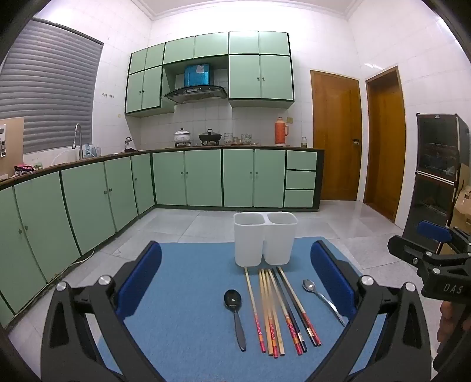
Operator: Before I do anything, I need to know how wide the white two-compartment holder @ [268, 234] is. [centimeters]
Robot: 14.1
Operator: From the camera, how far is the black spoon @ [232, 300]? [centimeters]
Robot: 30.6
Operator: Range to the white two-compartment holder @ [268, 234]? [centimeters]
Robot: 40.3
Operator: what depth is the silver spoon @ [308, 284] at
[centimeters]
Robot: 34.4
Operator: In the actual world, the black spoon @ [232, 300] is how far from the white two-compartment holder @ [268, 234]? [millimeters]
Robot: 170
